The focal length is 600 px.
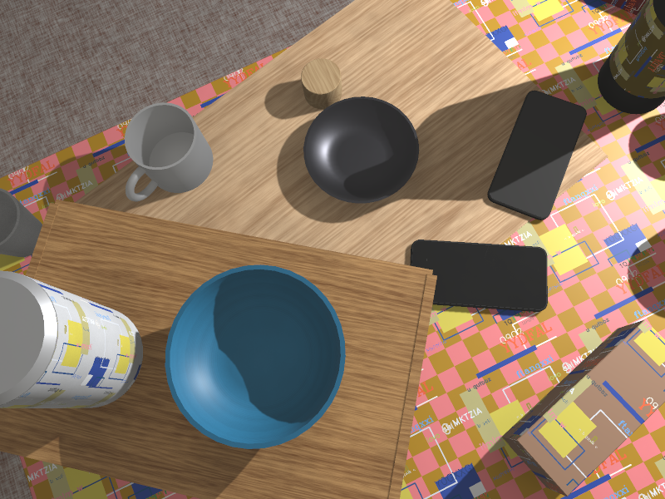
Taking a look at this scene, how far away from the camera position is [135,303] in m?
0.410

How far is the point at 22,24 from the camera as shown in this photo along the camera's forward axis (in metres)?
1.756

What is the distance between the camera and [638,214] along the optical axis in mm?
722

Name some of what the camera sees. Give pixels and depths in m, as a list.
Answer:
- can [62, 348]: 0.292 m
- mug [164, 146]: 0.775 m
- box [593, 408]: 0.601 m
- phone [537, 155]: 0.738 m

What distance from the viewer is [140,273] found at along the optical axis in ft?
1.363

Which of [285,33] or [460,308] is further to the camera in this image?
[285,33]

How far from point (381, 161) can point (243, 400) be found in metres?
0.438

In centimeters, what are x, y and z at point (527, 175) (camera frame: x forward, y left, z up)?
(73.2, -23.9, 9.1)

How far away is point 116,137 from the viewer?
788mm

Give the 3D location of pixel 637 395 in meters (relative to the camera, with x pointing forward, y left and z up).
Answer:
(0.602, -0.307, -0.147)

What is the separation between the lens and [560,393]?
625 millimetres

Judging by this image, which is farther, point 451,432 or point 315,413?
point 451,432

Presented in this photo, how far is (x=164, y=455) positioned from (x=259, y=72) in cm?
55.5

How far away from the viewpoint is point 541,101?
756 millimetres

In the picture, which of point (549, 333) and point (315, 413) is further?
point (549, 333)

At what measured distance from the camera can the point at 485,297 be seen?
0.697m

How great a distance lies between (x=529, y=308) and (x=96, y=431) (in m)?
0.489

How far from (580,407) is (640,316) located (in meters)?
0.161
